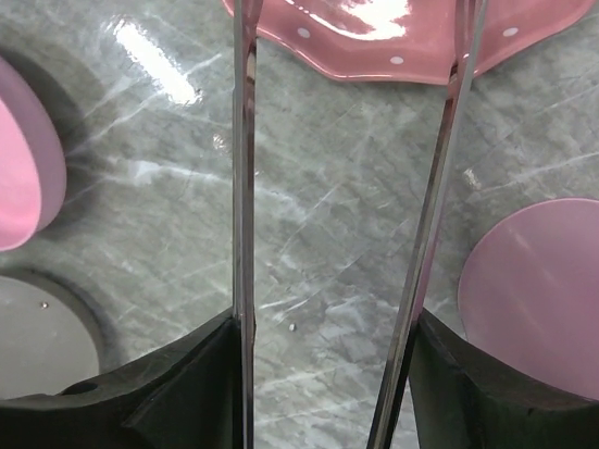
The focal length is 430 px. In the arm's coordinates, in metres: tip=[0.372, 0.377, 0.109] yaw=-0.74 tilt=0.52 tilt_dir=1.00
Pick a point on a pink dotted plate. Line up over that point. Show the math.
Pink dotted plate: at (372, 40)
Spot straight below the gripper: (351, 233)
Offset right in the picture: about 0.011 m
Offset up in the picture: about 0.094 m
Picture right, in the arm's axes = (cos(yaw), sin(yaw)) = (cos(-0.74), sin(-0.74)) = (0.738, -0.674)
Picture up, in the arm's axes = (-sin(yaw), cos(yaw)) = (0.674, 0.738)
Move = offset right * picture right + offset up * picture up = 0.011 * (0.738, -0.674) + 0.094 * (0.674, 0.738) = (0.071, 0.062) m
New position = tip + move = (0.372, 0.377) + (0.071, 0.062) = (0.443, 0.439) m
Distance to move = sqrt(0.071^2 + 0.062^2) = 0.094 m
Lined up before the move (within 0.02 m)? 0.094 >= 0.02, so no
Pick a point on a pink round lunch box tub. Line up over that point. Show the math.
Pink round lunch box tub: at (41, 174)
Spot straight below the gripper: (351, 233)
Offset right in the picture: about -0.141 m
Offset up in the picture: about 0.037 m
Picture right, in the arm's axes = (cos(yaw), sin(yaw)) = (cos(-0.74), sin(-0.74)) = (0.738, -0.674)
Picture up, in the arm's axes = (-sin(yaw), cos(yaw)) = (0.674, 0.738)
Move = offset right * picture right + offset up * picture up = -0.141 * (0.738, -0.674) + 0.037 * (0.674, 0.738) = (-0.079, 0.122) m
New position = tip + move = (0.372, 0.377) + (-0.079, 0.122) = (0.293, 0.499) m
Distance to move = sqrt((-0.079)^2 + 0.122^2) = 0.145 m
Lined up before the move (within 0.02 m)? 0.145 >= 0.02, so no
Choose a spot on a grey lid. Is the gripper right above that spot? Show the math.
Grey lid: at (44, 334)
Spot straight below the gripper: (351, 233)
Offset right in the picture: about -0.197 m
Offset up in the picture: about -0.072 m
Picture right, in the arm's axes = (cos(yaw), sin(yaw)) = (cos(-0.74), sin(-0.74)) = (0.738, -0.674)
Picture up, in the arm's axes = (-sin(yaw), cos(yaw)) = (0.674, 0.738)
Move = offset right * picture right + offset up * picture up = -0.197 * (0.738, -0.674) + (-0.072) * (0.674, 0.738) = (-0.194, 0.080) m
New position = tip + move = (0.372, 0.377) + (-0.194, 0.080) = (0.178, 0.457) m
Distance to move = sqrt((-0.194)^2 + 0.080^2) = 0.210 m
Lined up (within 0.02 m)? 0.210 >= 0.02, so no
